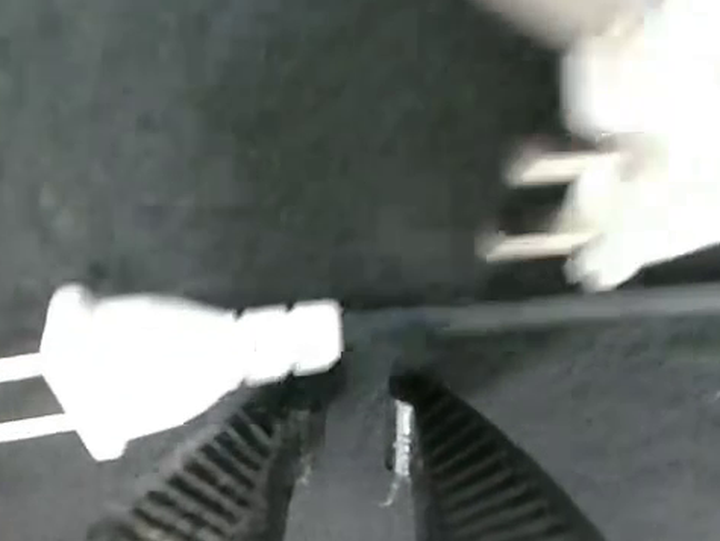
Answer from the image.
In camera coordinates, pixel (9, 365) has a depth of 10.9 centimetres.
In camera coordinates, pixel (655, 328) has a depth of 12.0 centimetres.
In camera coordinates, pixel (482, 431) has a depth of 10.8 centimetres.
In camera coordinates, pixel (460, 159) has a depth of 9.3 centimetres.
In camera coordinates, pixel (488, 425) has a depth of 10.9 centimetres.
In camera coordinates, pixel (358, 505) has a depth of 15.0 centimetres.
